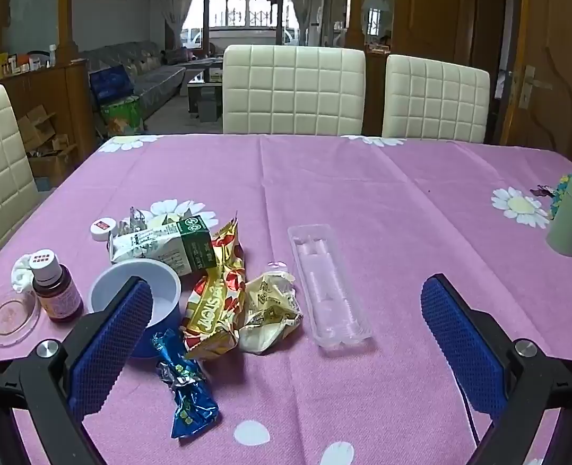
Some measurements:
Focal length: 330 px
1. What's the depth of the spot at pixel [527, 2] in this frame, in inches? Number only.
23.9
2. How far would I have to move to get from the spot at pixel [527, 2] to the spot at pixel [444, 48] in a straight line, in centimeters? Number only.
120.2
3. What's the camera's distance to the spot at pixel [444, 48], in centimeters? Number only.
167.3
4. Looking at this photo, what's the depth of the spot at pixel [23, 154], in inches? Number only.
22.9
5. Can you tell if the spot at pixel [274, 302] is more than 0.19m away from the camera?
yes
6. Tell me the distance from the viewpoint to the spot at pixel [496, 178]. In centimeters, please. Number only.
58.7
